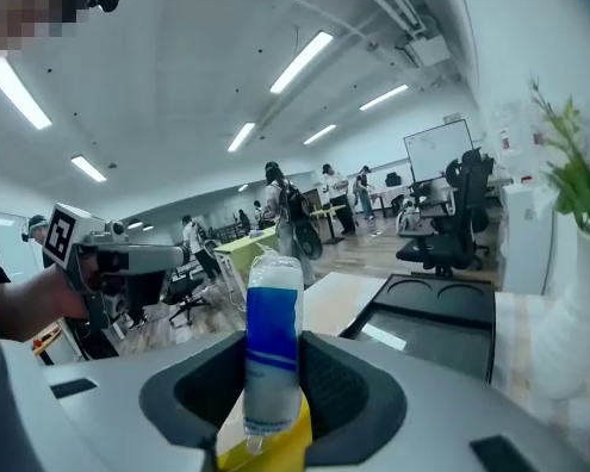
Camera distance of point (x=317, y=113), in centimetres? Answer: Approx. 466.6 centimetres
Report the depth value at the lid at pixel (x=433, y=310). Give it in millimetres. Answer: Approx. 239 millimetres
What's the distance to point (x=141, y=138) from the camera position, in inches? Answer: Approx. 118.7 inches
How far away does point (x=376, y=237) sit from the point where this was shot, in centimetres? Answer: Approx. 337.5 centimetres
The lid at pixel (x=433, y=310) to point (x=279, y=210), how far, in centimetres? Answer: Approx. 191.9 centimetres
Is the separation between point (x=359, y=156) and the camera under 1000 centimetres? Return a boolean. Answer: True
